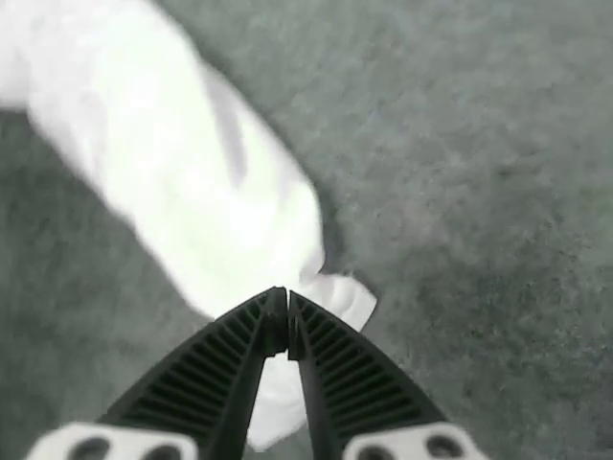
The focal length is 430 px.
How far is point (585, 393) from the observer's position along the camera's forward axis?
0.798ft

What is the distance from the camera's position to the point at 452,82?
28.5 centimetres

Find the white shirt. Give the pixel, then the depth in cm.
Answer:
(192, 183), 23.5 cm

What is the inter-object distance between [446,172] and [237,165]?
0.423 ft

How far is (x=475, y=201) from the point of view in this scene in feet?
0.869

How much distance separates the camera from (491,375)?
0.243 m

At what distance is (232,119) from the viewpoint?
9.74 inches

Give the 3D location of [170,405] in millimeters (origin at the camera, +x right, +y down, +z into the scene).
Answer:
(-27, 33, 82)

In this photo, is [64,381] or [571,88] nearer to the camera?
[64,381]

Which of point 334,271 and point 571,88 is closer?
point 334,271

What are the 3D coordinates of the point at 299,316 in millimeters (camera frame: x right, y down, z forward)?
(-5, 23, 115)

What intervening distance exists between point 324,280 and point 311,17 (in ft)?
0.591

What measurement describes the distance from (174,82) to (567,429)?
0.291 metres

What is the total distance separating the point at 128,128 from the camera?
0.792 ft

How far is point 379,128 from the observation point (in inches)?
10.81

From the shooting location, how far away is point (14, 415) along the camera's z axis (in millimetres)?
225

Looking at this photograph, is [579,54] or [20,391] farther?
[579,54]

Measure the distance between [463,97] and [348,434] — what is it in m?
0.255
